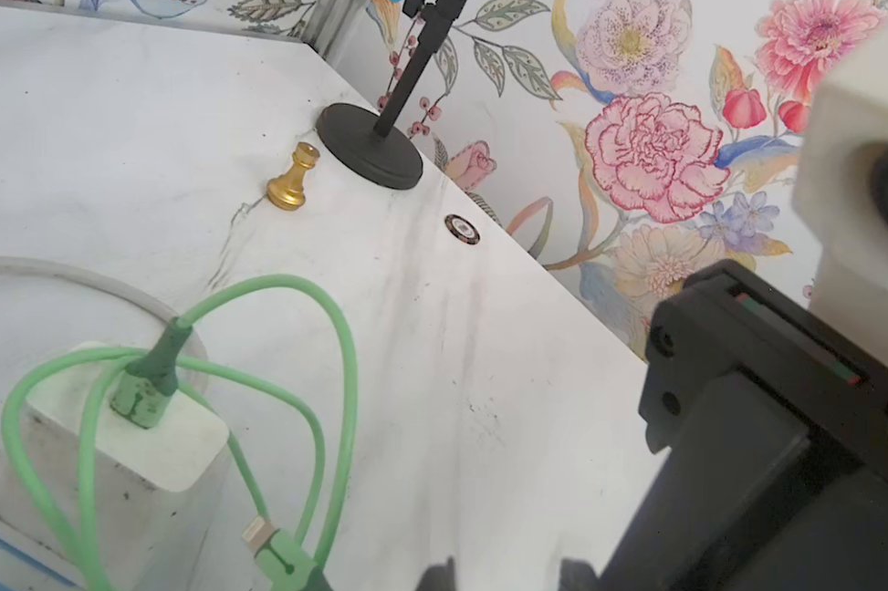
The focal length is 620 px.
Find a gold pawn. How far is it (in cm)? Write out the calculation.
Location: (285, 191)
Endpoints: (276, 205), (318, 152)
Apparent size = √((318 − 276)² + (205 − 152)²) = 68 px
Actual size ≈ 4.9 cm
Distance from the camera = focal length × actual size / apparent size = 620 × 4.9 / 68 = 44.7 cm
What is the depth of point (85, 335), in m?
0.289
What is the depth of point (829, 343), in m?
0.124
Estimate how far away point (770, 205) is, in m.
0.654
